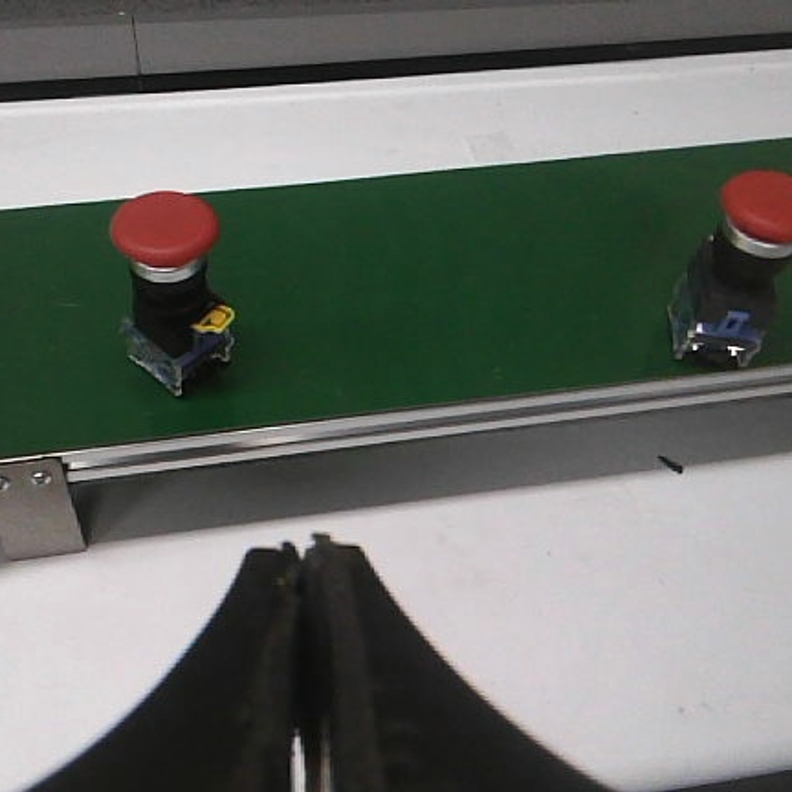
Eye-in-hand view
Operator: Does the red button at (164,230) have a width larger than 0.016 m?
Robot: Yes.
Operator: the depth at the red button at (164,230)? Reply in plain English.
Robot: Approximately 0.324 m.
